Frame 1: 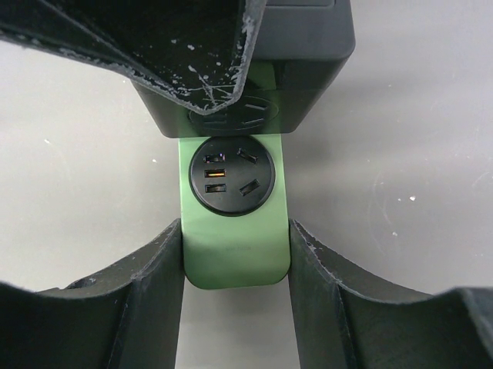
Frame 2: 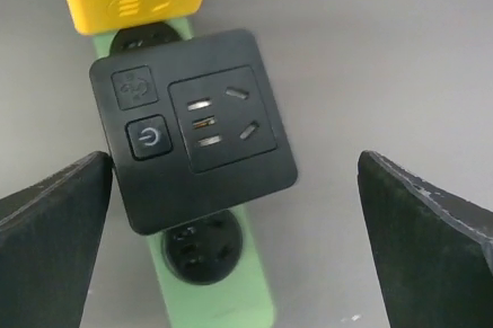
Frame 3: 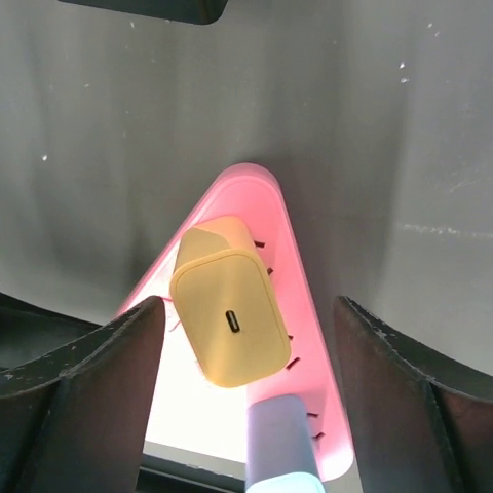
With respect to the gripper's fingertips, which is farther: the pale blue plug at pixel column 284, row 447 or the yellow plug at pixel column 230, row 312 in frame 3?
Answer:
The pale blue plug
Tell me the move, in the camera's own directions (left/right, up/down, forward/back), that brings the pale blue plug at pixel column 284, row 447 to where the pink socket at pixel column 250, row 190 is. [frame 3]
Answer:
Left by 0.013m, then up by 0.096m, then back by 0.005m
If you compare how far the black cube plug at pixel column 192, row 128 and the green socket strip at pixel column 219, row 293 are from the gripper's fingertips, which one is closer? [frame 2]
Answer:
The black cube plug
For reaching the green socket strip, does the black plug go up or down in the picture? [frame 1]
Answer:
Down
